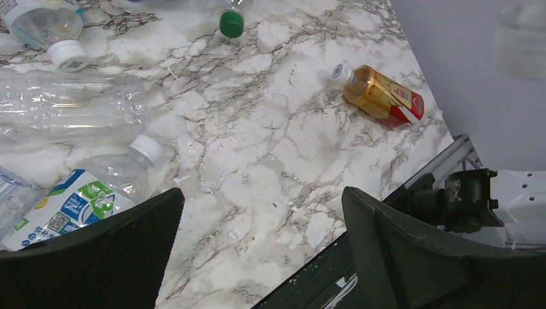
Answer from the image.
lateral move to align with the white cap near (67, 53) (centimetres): 18.5 to the left
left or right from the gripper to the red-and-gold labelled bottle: right
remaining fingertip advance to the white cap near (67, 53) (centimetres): 16.0
